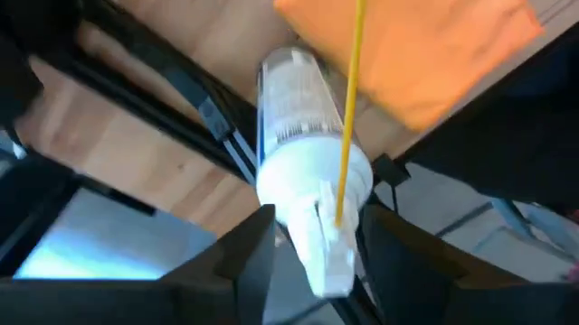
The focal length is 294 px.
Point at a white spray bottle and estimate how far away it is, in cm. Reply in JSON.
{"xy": [307, 171], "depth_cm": 15.2}
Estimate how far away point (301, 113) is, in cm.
18.2
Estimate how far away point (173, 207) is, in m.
0.401
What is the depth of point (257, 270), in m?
0.071
